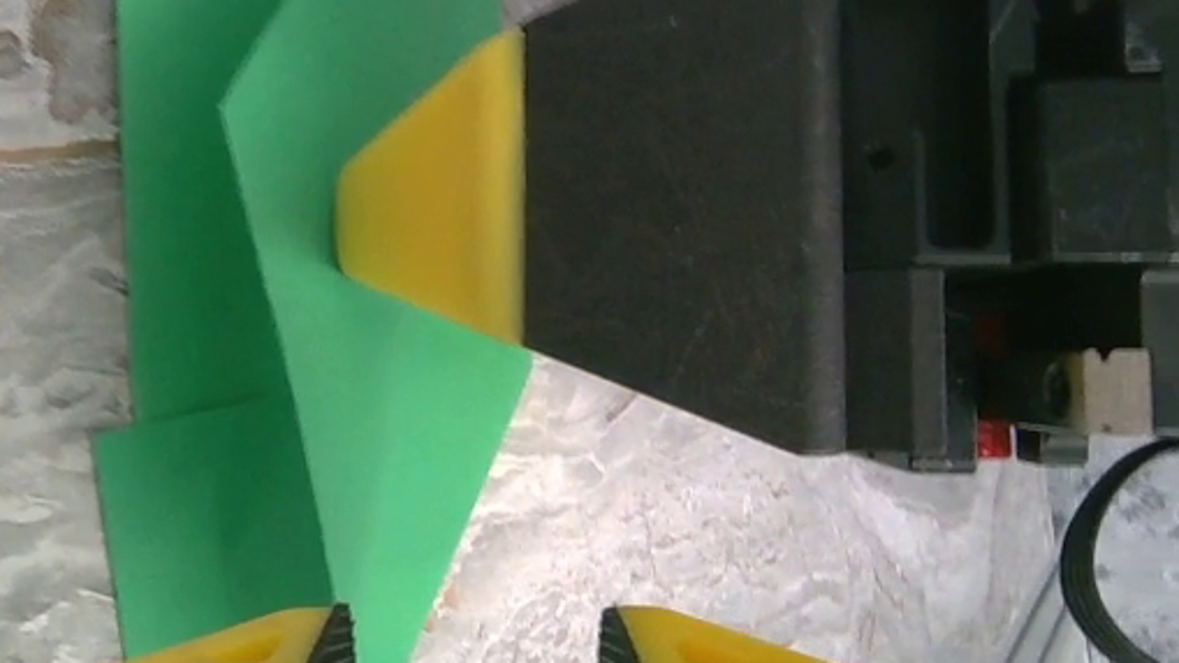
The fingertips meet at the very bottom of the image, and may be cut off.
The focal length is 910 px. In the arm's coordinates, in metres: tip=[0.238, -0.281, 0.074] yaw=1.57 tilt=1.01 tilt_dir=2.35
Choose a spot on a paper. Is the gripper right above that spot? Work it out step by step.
Paper: pixel (237, 441)
Going straight down, the gripper lands at: (165, 606)
Offset right in the picture ≈ 0.010 m
Offset up in the picture ≈ 0.025 m
Picture right, in the arm's axes = (cos(yaw), sin(yaw)) = (cos(1.57), sin(1.57)) = (0.001, 1.000)
Picture up, in the arm's axes = (-sin(yaw), cos(yaw)) = (-1.000, 0.001)
Move = offset right × picture right + offset up × picture up = 0.010 × (0.001, 1.000) + 0.025 × (-1.000, 0.001) = (-0.025, 0.010) m
Target = tip + move = (0.238, -0.281) + (-0.025, 0.010) = (0.213, -0.271) m
Length of the move = √((-0.025)² + 0.010²) = 0.027 m
Lined up (within 0.02 m)? 0.027 ≥ 0.02, so no
